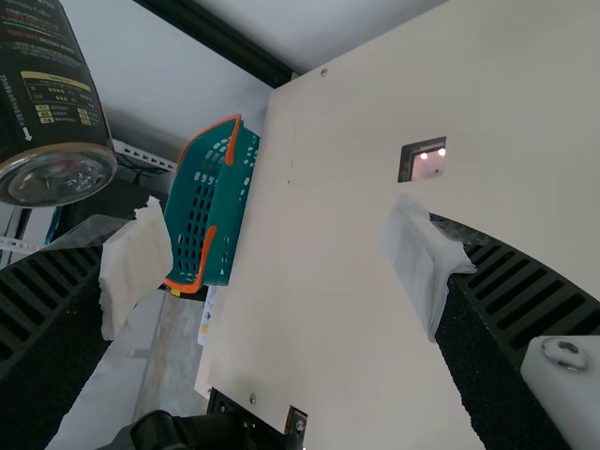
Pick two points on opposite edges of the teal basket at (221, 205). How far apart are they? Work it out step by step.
True span: about 39.0 cm
Opposite edges: (186, 293), (224, 120)
Span in the image = sqrt((224 - 186)^2 + (293 - 120)^2) = 177 px
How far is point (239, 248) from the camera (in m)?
0.723
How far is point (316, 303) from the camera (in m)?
0.521
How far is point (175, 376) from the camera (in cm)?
228.8
